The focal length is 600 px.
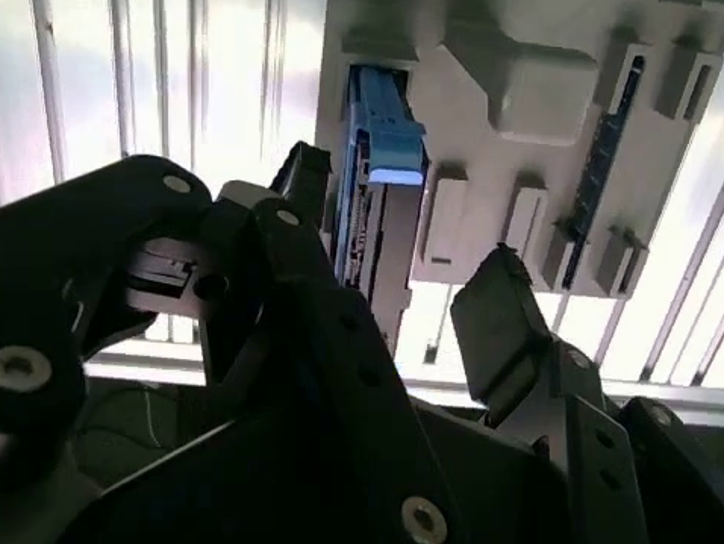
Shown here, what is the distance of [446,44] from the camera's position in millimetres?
304

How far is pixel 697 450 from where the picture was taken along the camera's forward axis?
109mm

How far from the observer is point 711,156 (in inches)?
13.90

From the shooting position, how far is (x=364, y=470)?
0.215ft

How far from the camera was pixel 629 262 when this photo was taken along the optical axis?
355mm

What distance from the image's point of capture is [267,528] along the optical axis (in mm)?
65

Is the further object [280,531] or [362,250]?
[362,250]

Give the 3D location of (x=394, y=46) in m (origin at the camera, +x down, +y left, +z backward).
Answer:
(-0.116, -0.017, -0.308)

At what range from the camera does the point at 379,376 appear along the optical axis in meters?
0.080

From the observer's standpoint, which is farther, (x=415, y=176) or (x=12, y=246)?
(x=415, y=176)

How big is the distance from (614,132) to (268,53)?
7.41 inches

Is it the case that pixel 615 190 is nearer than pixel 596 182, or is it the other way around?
pixel 596 182

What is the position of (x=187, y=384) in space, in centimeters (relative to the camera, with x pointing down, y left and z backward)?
(8.0, 12.5, -43.3)

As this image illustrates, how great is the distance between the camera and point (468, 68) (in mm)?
244

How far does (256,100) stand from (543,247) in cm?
19.1

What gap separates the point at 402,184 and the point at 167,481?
14.0cm

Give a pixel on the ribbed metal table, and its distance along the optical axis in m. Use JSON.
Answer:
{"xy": [35, 82], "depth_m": 0.325}

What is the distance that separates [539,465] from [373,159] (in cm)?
11.2
